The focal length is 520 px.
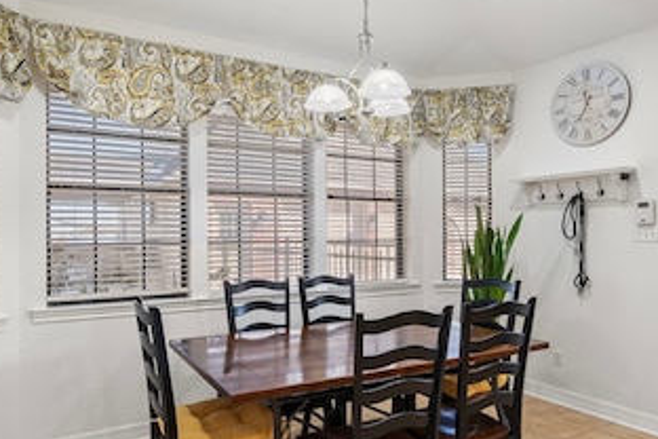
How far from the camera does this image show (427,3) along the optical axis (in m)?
3.53

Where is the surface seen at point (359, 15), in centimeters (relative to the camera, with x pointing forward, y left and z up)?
(360, -21, 140)

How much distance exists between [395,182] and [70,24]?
2720 mm

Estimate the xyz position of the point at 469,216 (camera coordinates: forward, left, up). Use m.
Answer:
(4.56, -1.23, 0.02)

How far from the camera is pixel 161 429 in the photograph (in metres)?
2.08

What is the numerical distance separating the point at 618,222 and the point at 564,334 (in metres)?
0.95

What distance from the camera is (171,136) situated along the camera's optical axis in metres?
3.52

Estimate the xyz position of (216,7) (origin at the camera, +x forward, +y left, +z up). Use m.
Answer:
(3.31, 0.72, 1.34)

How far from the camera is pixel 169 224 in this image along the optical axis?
350 centimetres

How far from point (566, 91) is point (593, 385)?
85.8 inches

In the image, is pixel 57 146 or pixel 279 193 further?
pixel 279 193

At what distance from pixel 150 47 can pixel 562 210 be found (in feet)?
10.3

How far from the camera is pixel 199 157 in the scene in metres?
3.56

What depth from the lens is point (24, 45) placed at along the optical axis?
2.92 meters

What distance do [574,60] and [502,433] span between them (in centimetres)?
289

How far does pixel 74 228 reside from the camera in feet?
10.4

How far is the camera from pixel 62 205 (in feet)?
10.3

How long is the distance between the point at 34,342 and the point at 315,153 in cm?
233

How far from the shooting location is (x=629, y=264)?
3551mm

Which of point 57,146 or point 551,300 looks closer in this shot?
point 57,146

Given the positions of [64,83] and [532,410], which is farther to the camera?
[532,410]
